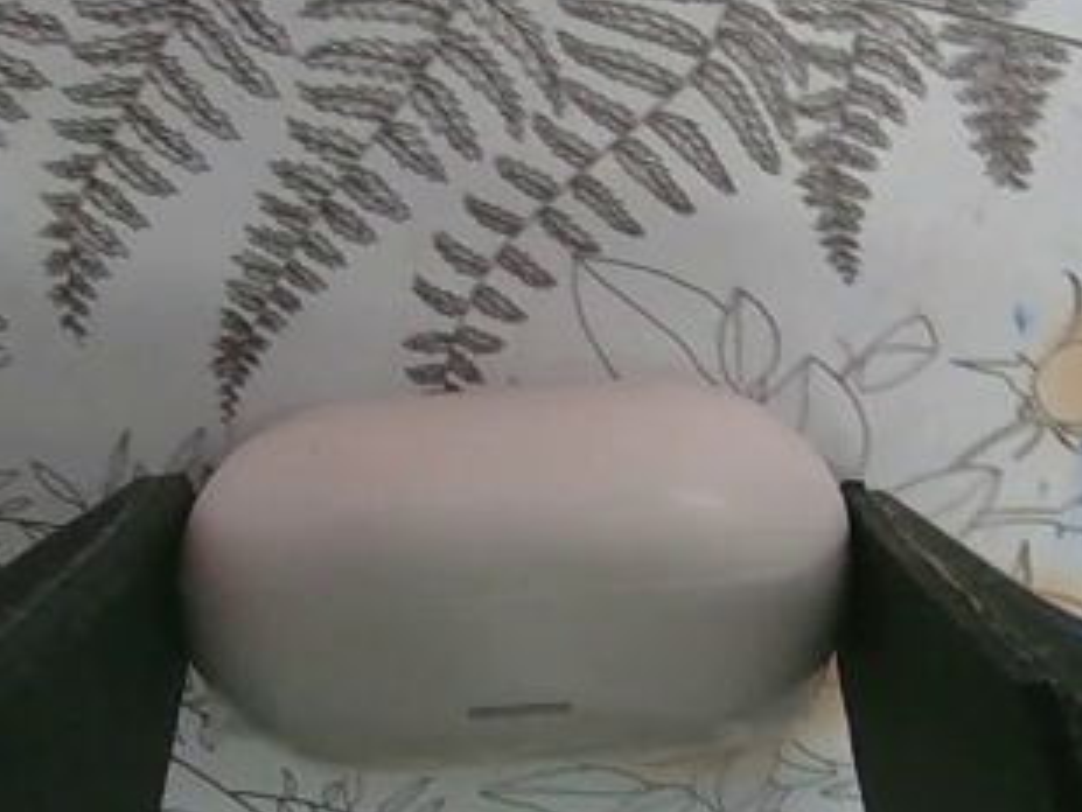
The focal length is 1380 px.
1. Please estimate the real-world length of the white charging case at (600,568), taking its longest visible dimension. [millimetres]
60 millimetres.
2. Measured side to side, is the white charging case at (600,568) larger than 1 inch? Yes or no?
Yes.
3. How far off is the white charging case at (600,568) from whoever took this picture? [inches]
5.0 inches.
